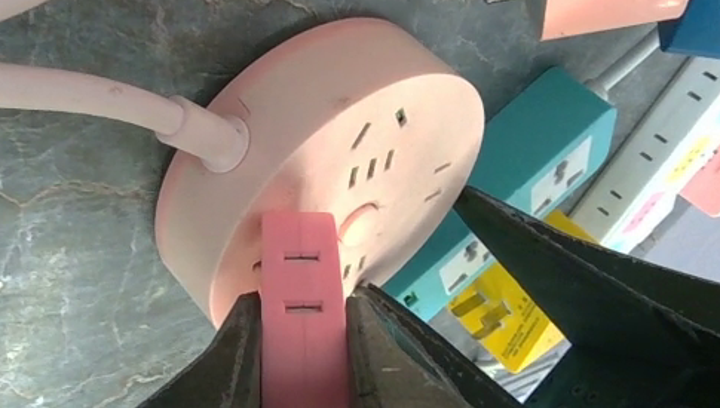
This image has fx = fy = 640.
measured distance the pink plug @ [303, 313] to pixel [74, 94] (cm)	6
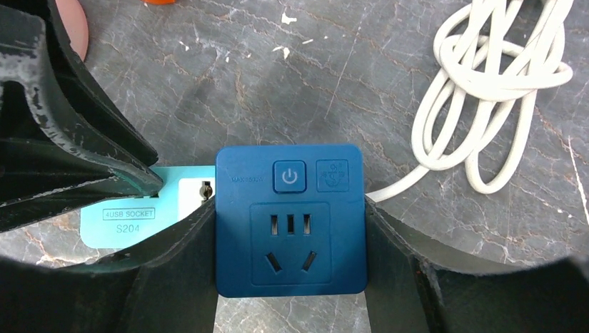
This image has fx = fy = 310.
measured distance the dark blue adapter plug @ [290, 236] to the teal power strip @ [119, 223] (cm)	12
